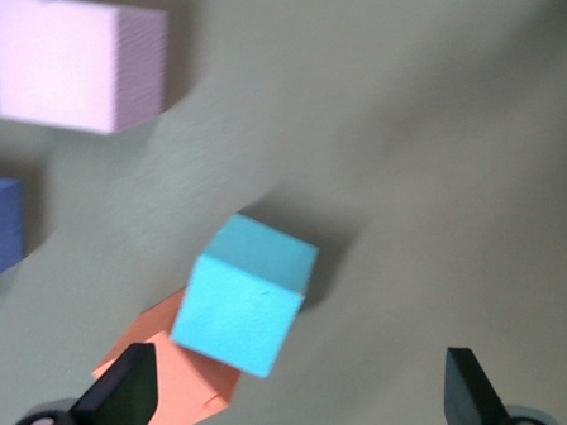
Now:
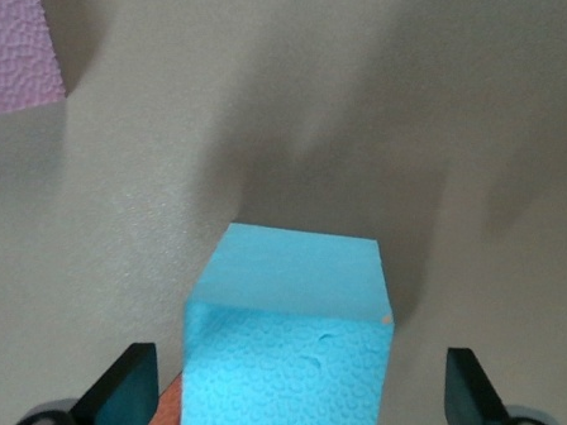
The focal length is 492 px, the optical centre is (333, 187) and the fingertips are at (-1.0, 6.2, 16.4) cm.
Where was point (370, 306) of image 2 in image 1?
[296, 283]
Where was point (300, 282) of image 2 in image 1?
[262, 260]
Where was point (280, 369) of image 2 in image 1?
[237, 302]
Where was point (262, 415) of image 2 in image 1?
[222, 323]
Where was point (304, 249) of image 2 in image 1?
[273, 241]
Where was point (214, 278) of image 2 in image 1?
[216, 245]
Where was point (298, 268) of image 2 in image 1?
[264, 252]
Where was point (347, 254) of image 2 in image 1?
[296, 251]
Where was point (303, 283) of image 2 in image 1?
[264, 262]
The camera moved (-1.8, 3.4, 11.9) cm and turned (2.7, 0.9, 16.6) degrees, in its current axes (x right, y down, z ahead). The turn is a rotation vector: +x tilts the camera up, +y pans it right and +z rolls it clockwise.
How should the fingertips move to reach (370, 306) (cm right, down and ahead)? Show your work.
Same point in image 1: (296, 283)
Lens distortion: small
With the camera's turn undone = (296, 283) rotated by (-2.7, -0.9, -16.6) degrees = (321, 315)
Disparity in x = 321 - 370 = -49 px
Pixels from centre = 321 - 333 = -12 px
Depth = (focal length · move right - pixels from centre · move ahead) / disparity = (492 · (-1.8) - (-12) · 11.9) / (-49) = (-885.6 - (-142.8)) / (-49) = -742.8 / (-49) = 15.2 cm
Right of the camera = (x - centre x) · depth / focal length = (370 - 333) · 15.2 / 492 = 1.1 cm
Down from the camera = (y - centre y) · depth / focal length = (306 - 187) · 15.2 / 492 = 3.7 cm
Offset = (right, down, depth) - fingertips = (1.1, 3.7, 15.2) - (-1.0, 6.2, 16.4) = (2.1, -2.5, -1.2) cm
Between the fingers? no
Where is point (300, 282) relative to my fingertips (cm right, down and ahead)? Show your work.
Same point in image 1: (262, 260)
Lens distortion: small
With the camera's turn undone = (262, 260) rotated by (-2.7, -0.9, -16.6) degrees = (281, 302)
Disparity in y = 302 - 282 = 20 px
Pixels from centre = 302 - 187 = 115 px
Depth = (focal length · move down - pixels from centre · move ahead) / disparity = (492 · 3.4 - 115 · 11.9) / 20 = (1672.8 - 1368.5) / 20 = 304.3 / 20 = 15.2 cm
Right of the camera = (x - centre x) · depth / focal length = (300 - 333) · 15.2 / 492 = -1.0 cm
Down from the camera = (y - centre y) · depth / focal length = (282 - 187) · 15.2 / 492 = 2.9 cm
Offset = (right, down, depth) - fingertips = (-1.0, 2.9, 15.2) - (-1.0, 6.2, 16.4) = (0.0, -3.3, -1.2) cm
Between the fingers? no
